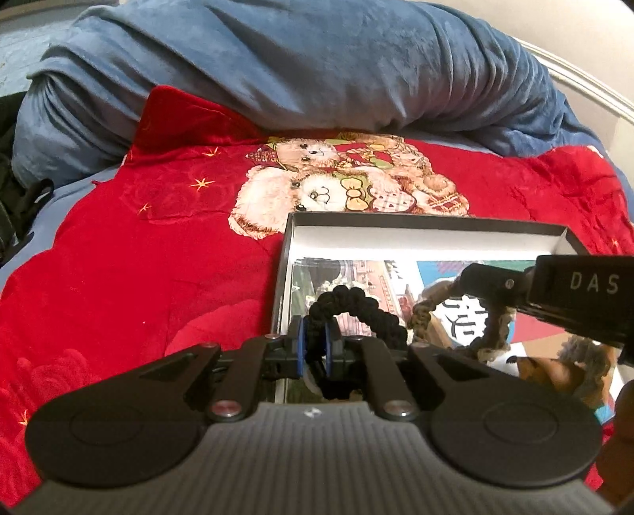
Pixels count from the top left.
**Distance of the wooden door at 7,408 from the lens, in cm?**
I don't see any wooden door in this image.

**Locate a bunched blue blanket with one point.**
297,67

**What's the depth of the point at 129,218 in this frame, in cm?**
28.5 centimetres

**Looking at this photo, what's the depth of the point at 482,391, in cm?**
5.9 centimetres

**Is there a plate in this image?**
no

